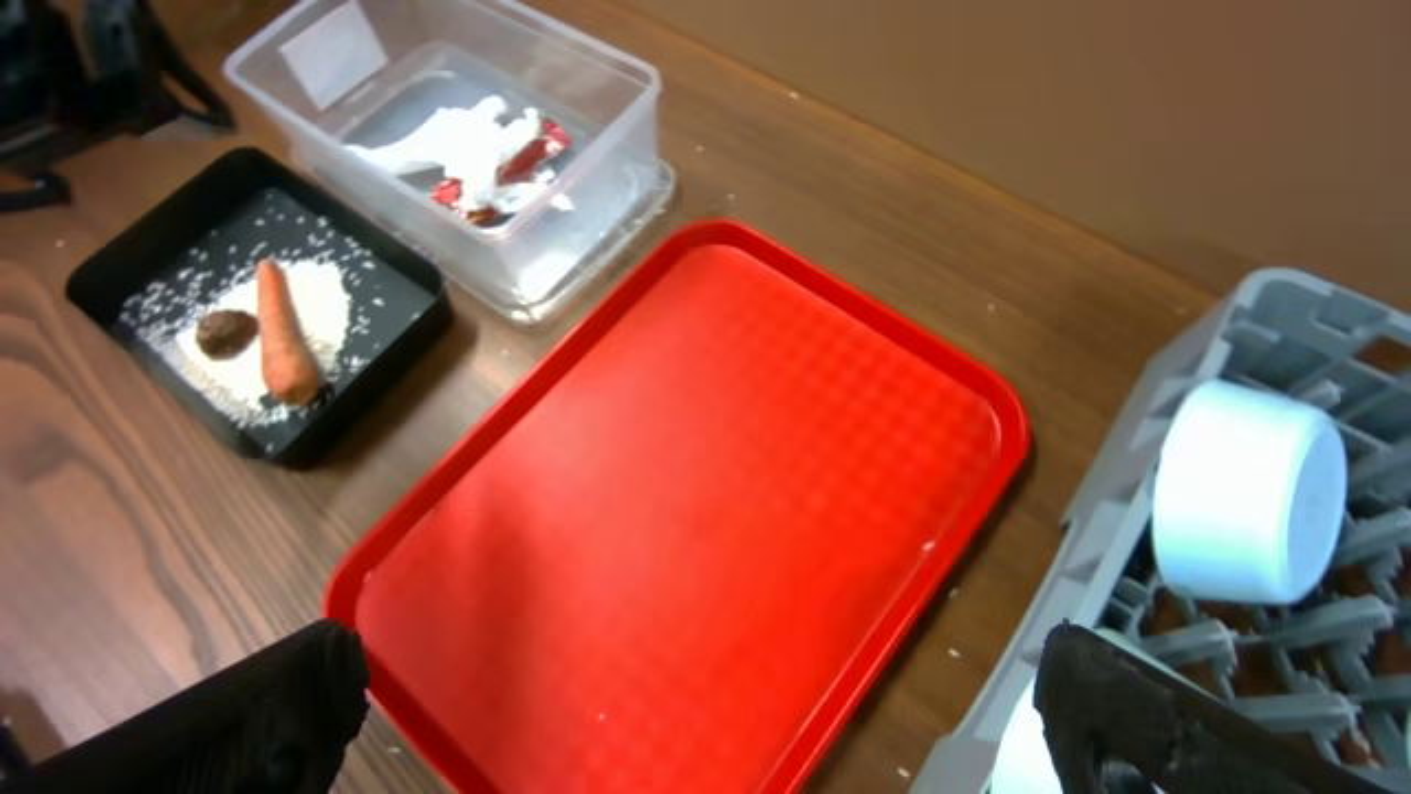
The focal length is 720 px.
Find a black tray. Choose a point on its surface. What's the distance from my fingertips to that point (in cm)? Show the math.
Where the fingertips would meet: at (696, 658), depth ≈ 9.5 cm
Black tray: at (248, 212), depth ≈ 61.5 cm
Forward = object depth - fingertip depth = 61.5 - 9.5 = 52.0 cm
Right of the fingertips ≈ -39.0 cm
Down from the fingertips ≈ -19.3 cm
Distance = √(forward² + right² + down²) = √(52.0² + (-39.0)² + (-19.3)²) = 67.8 cm
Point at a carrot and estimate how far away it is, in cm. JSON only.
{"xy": [287, 360], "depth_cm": 49.8}
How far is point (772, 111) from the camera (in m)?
0.630
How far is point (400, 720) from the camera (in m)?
0.417
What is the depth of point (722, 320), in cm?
53.2
